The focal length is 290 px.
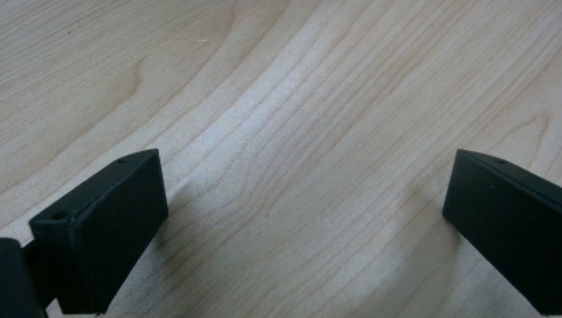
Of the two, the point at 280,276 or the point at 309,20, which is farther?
the point at 309,20

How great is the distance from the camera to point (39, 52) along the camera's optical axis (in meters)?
0.13

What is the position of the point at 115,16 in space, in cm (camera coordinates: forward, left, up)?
(14.3, 8.3, 7.2)

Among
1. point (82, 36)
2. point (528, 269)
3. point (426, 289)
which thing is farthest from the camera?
point (82, 36)

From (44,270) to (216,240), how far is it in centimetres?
4.8

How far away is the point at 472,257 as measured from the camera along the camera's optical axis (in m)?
0.10

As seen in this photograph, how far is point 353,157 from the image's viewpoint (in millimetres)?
110

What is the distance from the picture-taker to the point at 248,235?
98 millimetres

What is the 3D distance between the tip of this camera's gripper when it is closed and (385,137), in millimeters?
33

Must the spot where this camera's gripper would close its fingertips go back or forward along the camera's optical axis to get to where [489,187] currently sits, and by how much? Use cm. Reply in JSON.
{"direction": "back", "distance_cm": 4.1}

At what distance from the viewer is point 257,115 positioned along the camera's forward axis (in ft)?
0.39

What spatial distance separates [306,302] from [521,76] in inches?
5.25

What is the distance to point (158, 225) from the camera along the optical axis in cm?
8.9

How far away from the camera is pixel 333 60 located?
0.13 m

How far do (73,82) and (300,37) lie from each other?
104mm

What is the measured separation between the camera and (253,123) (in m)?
0.12

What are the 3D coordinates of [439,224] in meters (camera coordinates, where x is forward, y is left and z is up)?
(0.099, -0.055, -0.023)

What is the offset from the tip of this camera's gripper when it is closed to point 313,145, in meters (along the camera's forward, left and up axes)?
(0.001, -0.003, 0.007)

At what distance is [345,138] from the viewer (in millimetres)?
114

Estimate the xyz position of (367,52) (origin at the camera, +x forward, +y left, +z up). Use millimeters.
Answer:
(133, -40, 50)

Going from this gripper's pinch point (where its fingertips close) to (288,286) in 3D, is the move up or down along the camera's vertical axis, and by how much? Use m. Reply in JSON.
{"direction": "down", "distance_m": 0.039}

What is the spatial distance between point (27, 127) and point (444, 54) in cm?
18.3

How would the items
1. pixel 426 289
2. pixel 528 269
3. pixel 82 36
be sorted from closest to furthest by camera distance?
pixel 528 269, pixel 426 289, pixel 82 36

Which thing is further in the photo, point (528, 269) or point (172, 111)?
point (172, 111)

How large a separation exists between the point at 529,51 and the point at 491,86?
0.03 m

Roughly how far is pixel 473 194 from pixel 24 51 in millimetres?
190

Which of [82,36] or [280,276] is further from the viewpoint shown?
[82,36]
